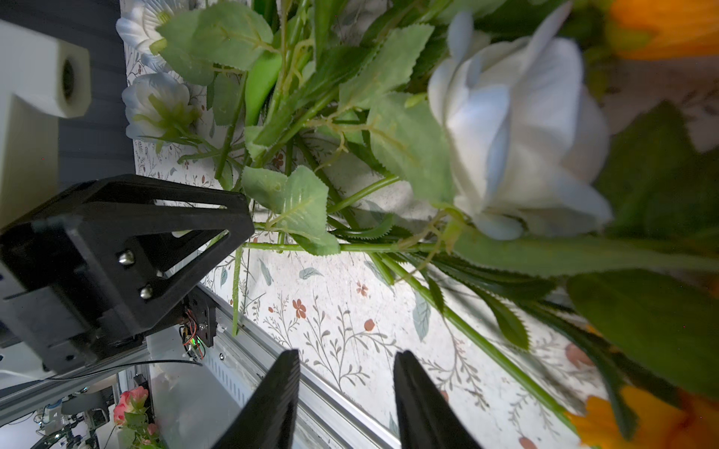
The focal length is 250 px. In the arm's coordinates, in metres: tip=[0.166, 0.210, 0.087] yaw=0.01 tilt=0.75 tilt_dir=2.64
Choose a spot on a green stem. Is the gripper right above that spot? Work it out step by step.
Green stem: at (350, 201)
Where the gripper would land: (421, 302)
Offset right in the picture ≈ -0.036 m
Offset up in the picture ≈ 0.053 m
Picture right, in the arm's axes = (cos(yaw), sin(yaw)) = (cos(0.01), sin(0.01)) = (1.000, 0.010)
Picture up, in the arm's axes = (-sin(yaw), cos(yaw)) = (-0.010, 1.000)
Move = offset right × picture right + offset up × picture up = -0.036 × (1.000, 0.010) + 0.053 × (-0.010, 1.000) = (-0.037, 0.053) m
Target = tip + move = (0.166, 0.210) + (-0.037, 0.053) = (0.129, 0.263) m
Length of the move = √((-0.037)² + 0.053²) = 0.065 m
Lined up (within 0.02 m)? 0.065 ≥ 0.02, so no
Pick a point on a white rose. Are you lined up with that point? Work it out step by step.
White rose: at (515, 109)
Where the gripper would land: (421, 302)
Offset right in the picture ≈ 0.045 m
Offset up in the picture ≈ 0.082 m
Picture right, in the arm's axes = (cos(yaw), sin(yaw)) = (cos(0.01), sin(0.01)) = (1.000, 0.010)
Picture up, in the arm's axes = (-sin(yaw), cos(yaw)) = (-0.010, 1.000)
Move = offset right × picture right + offset up × picture up = 0.045 × (1.000, 0.010) + 0.082 × (-0.010, 1.000) = (0.044, 0.082) m
Target = tip + move = (0.166, 0.210) + (0.044, 0.082) = (0.210, 0.292) m
Length of the move = √(0.044² + 0.082²) = 0.093 m
Lined up (within 0.02 m)? 0.093 ≥ 0.02, so no
